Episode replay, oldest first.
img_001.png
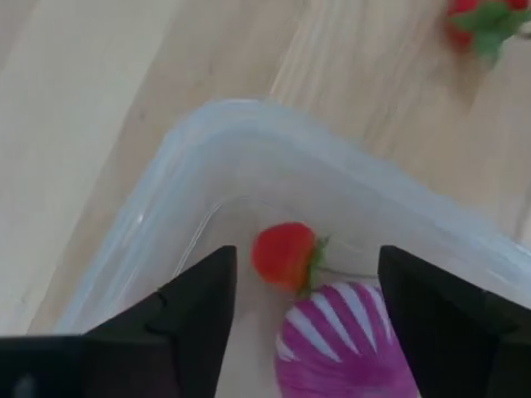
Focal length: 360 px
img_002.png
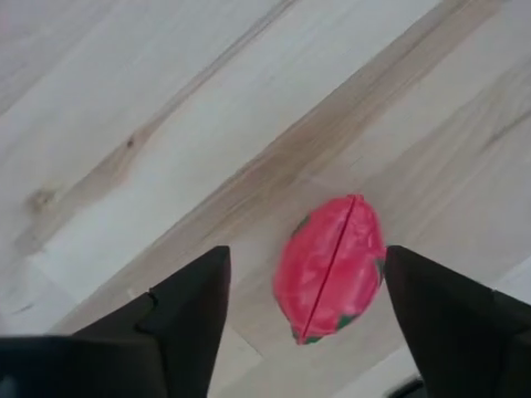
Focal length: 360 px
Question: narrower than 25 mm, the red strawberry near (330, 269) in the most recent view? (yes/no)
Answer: No

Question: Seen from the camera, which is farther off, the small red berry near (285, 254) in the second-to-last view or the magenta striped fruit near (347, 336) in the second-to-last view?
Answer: It would be the small red berry.

